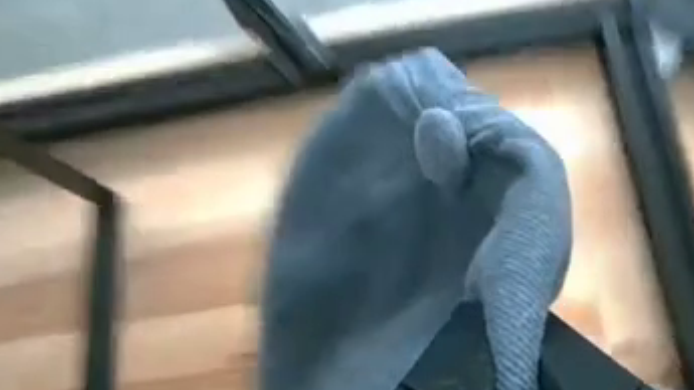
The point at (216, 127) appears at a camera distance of 32.7 cm.
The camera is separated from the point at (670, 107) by 25.4 cm.
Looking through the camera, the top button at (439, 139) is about 11.4 cm away.
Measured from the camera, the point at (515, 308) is 8.5 cm away.
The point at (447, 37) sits 29.3 cm from the camera.
